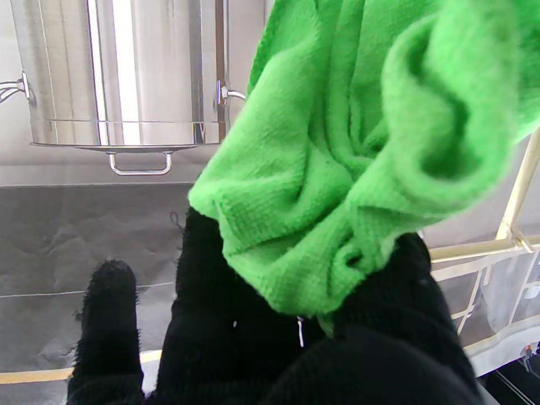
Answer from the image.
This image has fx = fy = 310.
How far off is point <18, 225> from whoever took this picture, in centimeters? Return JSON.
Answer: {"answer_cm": 43.9}
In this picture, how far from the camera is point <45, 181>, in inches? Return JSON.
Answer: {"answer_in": 17.3}
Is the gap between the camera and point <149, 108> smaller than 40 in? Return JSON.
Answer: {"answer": true}
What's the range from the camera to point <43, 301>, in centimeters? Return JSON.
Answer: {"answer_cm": 47.1}
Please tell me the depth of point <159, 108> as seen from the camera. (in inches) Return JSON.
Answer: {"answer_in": 18.0}
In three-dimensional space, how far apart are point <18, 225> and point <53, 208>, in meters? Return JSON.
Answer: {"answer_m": 0.054}
